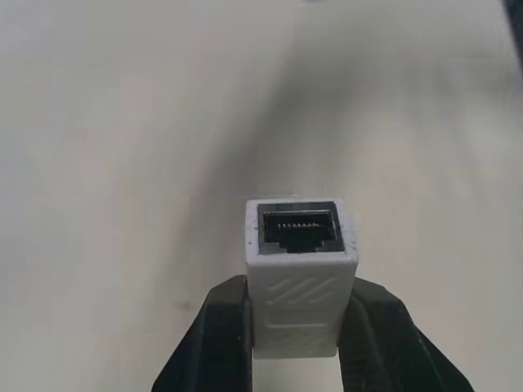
Question: open gripper how much for the white coupler?
Answer: 2.0 centimeters

Question: please estimate depth for the white coupler
Answer: 7.8 centimeters

